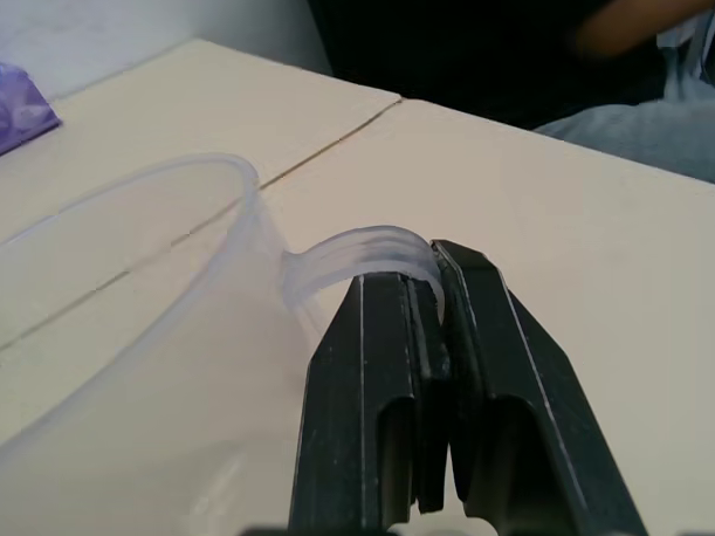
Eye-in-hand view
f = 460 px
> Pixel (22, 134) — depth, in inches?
around 20.7 in
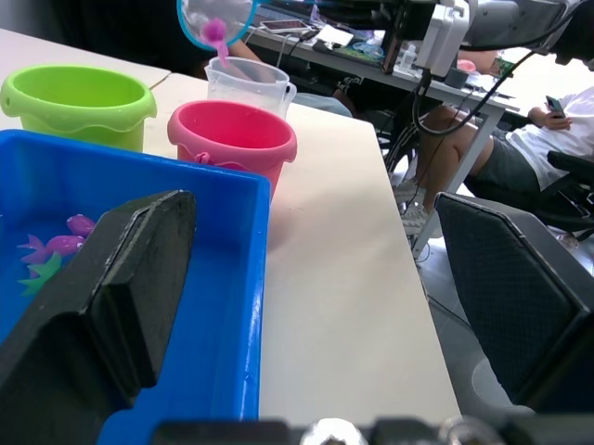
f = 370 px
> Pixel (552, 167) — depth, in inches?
around 48.6 in
